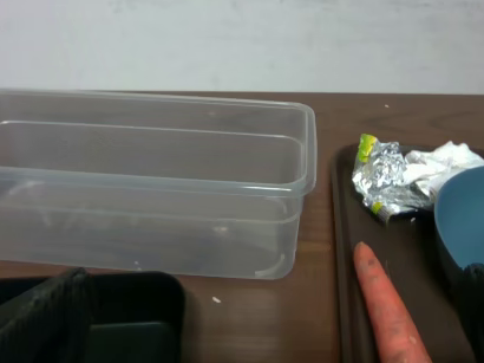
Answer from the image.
- If you covered the left half of this photo with your hand, would most of the shallow black tray at <400, 240> still be visible? Return JSON.
- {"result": "yes"}
- If this picture were projected onto a translucent screen, which side would the shallow black tray at <400, 240> be on for someone watching from behind it: left or right? Return JSON.
- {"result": "left"}
